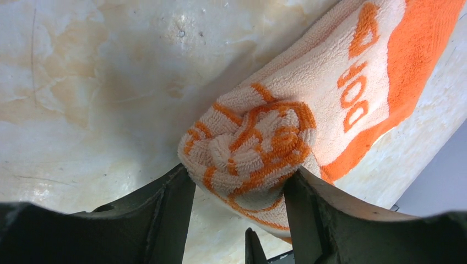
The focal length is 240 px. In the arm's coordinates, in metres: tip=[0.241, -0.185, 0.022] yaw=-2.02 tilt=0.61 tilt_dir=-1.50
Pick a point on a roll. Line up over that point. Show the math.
Roll: pixel (253, 146)
Where the gripper would land: (237, 162)
Error right in the image ≈ -0.001 m
Error up in the image ≈ 0.025 m
Image right, in the arm's axes = (cos(yaw), sin(yaw)) = (cos(-2.02), sin(-2.02)) = (-0.434, -0.901)
Image up, in the arm's axes = (-sin(yaw), cos(yaw)) = (0.901, -0.434)
Move = error right · image right + error up · image up = -0.001 · (-0.434, -0.901) + 0.025 · (0.901, -0.434) = (0.023, -0.010) m
New position = tip + move = (0.241, -0.185) + (0.023, -0.010) = (0.264, -0.195) m
Length of the move = √(0.023² + (-0.010)²) = 0.025 m
Lined up before the move (within 0.02 m)? 0.025 ≥ 0.02, so no
